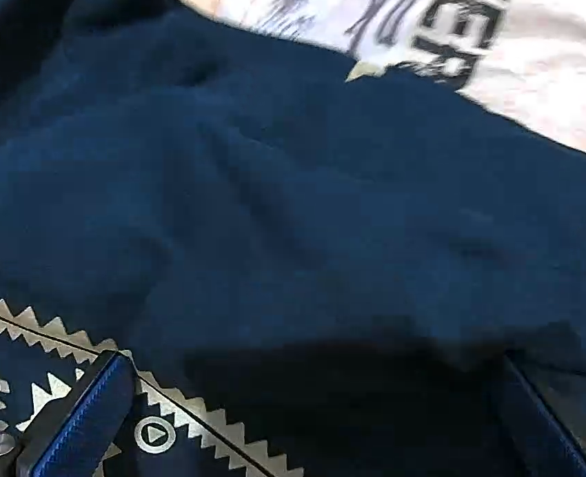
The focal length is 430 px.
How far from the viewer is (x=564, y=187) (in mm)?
124

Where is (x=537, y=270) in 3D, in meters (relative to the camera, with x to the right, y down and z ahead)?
(0.071, 0.010, 0.109)

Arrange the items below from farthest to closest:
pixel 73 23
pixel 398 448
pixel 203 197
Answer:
pixel 73 23 → pixel 203 197 → pixel 398 448

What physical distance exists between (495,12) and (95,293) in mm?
226

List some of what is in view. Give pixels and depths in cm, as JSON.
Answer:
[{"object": "garment", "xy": [305, 212], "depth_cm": 12.4}]

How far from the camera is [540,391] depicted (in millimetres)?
80

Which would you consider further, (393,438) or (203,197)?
(203,197)

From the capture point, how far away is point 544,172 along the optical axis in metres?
0.13

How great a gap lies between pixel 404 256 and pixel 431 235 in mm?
12

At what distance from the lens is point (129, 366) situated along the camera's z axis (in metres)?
0.11

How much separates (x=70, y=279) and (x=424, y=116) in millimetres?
132

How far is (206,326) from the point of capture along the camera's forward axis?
0.371 ft

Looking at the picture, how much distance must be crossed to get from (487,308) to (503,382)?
0.067 ft

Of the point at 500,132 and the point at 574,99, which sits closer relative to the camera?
the point at 500,132

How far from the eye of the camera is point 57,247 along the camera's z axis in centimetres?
12.0

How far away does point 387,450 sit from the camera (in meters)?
0.10

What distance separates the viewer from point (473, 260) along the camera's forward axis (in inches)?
4.39

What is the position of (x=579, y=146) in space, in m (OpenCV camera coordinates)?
(0.137, -0.043, 0.166)
